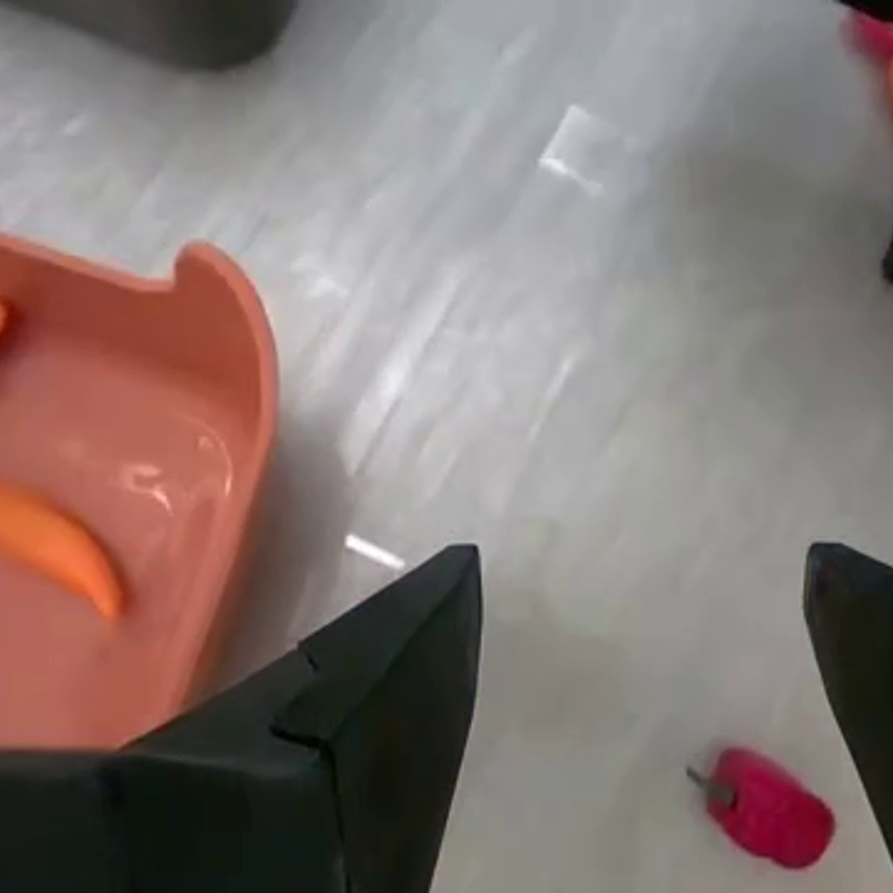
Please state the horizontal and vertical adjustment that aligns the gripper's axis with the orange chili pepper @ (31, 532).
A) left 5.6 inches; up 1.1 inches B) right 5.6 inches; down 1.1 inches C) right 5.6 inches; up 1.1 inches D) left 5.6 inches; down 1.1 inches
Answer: D) left 5.6 inches; down 1.1 inches
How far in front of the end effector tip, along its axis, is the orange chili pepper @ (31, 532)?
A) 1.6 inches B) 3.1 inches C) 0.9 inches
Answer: B) 3.1 inches
